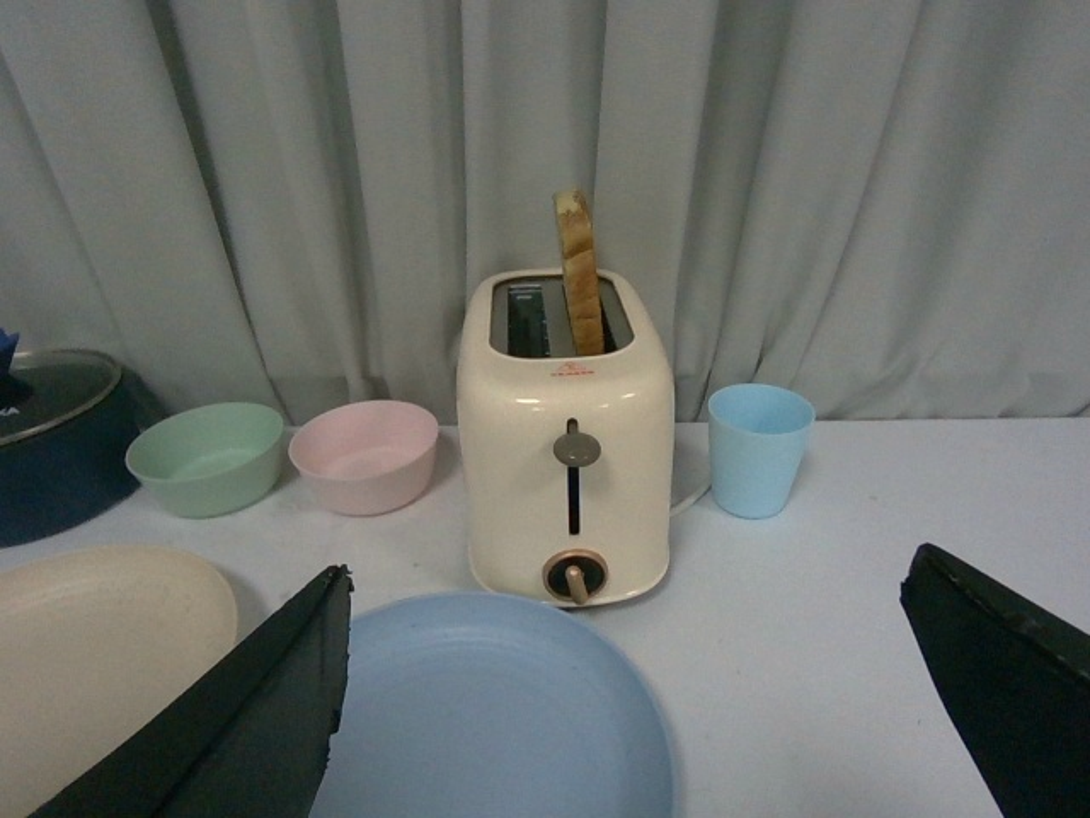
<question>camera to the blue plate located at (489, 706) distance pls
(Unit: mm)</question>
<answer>370 millimetres</answer>
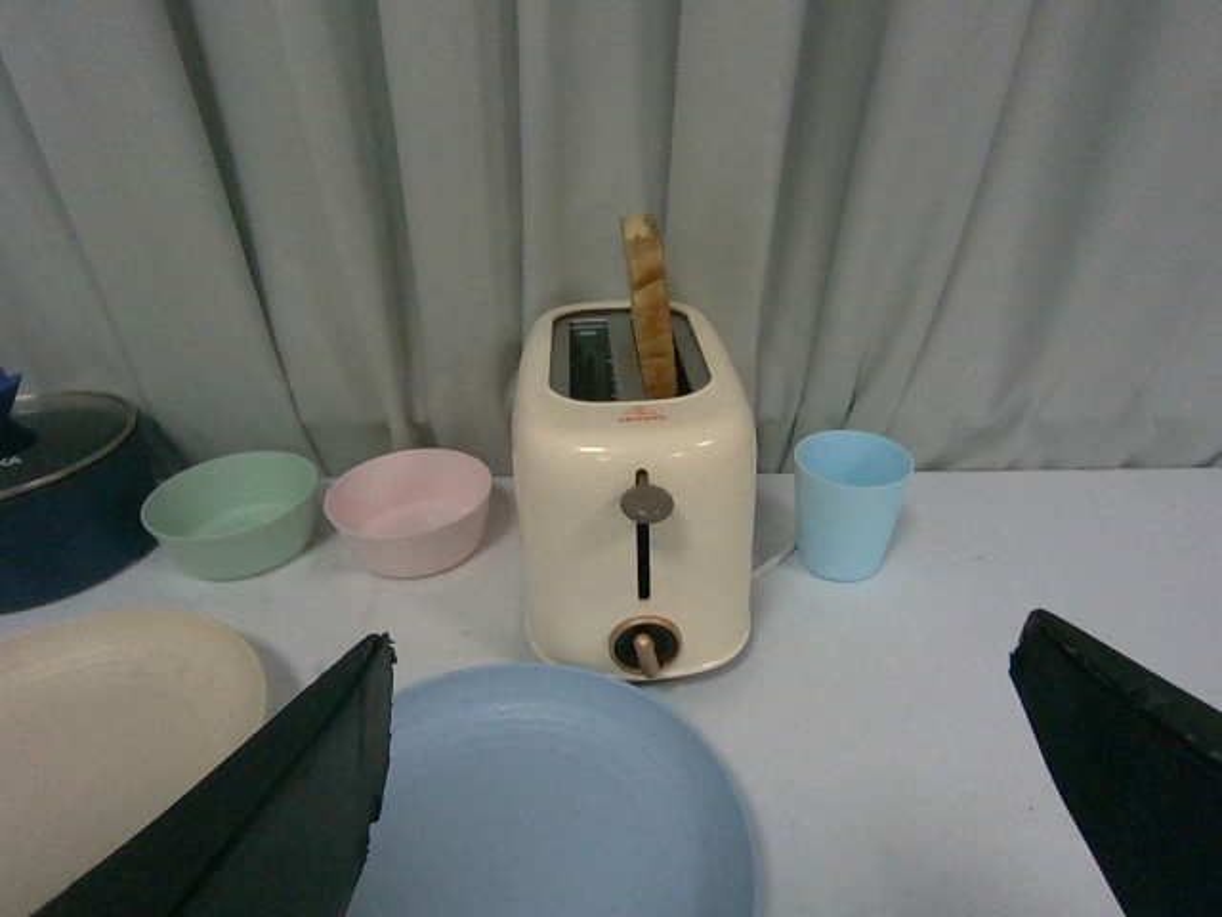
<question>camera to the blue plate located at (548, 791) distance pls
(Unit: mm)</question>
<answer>370 millimetres</answer>
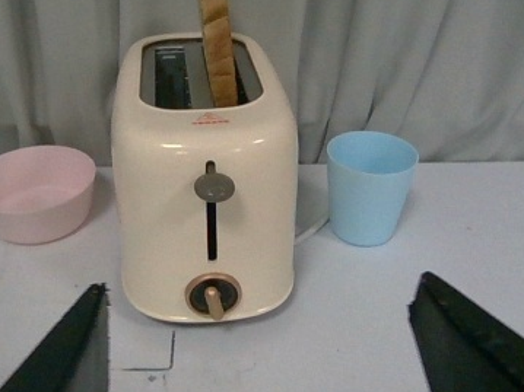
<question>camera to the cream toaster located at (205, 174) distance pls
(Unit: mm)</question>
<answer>352 millimetres</answer>
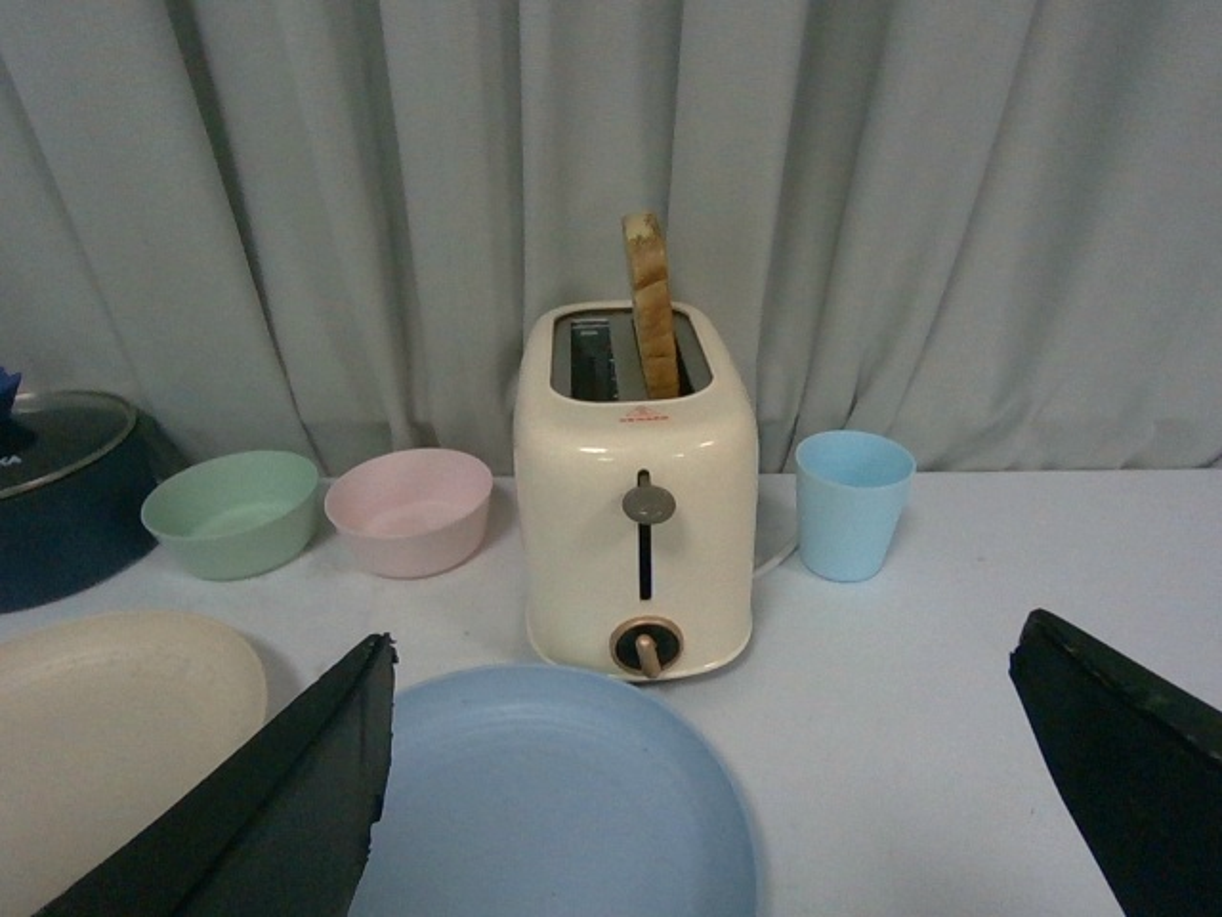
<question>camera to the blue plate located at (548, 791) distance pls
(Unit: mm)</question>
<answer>370 millimetres</answer>
